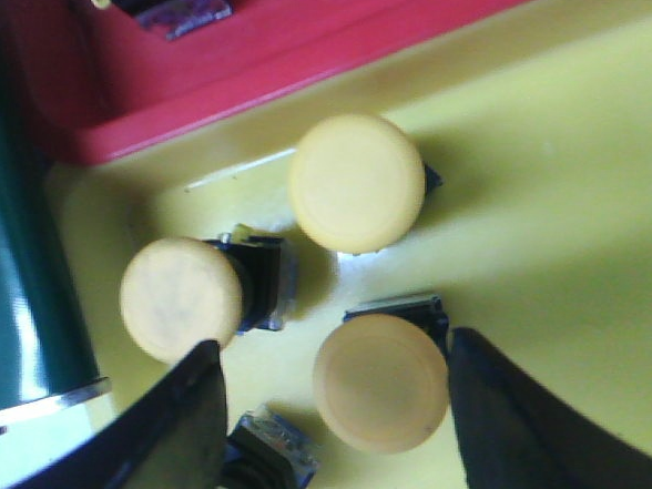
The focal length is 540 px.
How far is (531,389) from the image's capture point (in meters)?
0.089

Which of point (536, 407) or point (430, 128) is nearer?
point (536, 407)

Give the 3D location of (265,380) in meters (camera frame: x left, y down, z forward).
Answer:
(0.027, 0.060, 0.244)

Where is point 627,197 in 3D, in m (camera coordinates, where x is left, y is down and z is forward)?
(-0.114, -0.018, 0.207)

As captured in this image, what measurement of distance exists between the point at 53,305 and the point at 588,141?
205mm

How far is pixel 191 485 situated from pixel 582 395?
17.3 cm

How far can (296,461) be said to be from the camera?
8.22 inches

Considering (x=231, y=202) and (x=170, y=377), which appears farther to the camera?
(x=231, y=202)

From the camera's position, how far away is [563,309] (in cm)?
21.3

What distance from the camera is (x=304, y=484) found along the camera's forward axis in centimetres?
20.7

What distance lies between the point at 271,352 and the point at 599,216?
14.5 centimetres

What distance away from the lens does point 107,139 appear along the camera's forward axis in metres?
0.221

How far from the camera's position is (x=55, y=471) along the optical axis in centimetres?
7.1

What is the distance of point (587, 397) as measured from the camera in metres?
0.213

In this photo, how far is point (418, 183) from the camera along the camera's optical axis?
0.153 m

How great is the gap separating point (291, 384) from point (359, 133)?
0.130 metres

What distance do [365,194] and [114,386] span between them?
5.68 inches

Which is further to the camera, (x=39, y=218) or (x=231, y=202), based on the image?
(x=231, y=202)

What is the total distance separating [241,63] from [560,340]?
17.6 centimetres

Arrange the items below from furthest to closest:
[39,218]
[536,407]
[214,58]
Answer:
[214,58], [39,218], [536,407]

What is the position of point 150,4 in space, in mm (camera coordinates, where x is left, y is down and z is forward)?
(68, -92, 210)

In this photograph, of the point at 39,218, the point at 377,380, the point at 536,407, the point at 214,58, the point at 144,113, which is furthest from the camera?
the point at 214,58

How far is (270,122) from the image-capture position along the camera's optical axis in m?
0.217
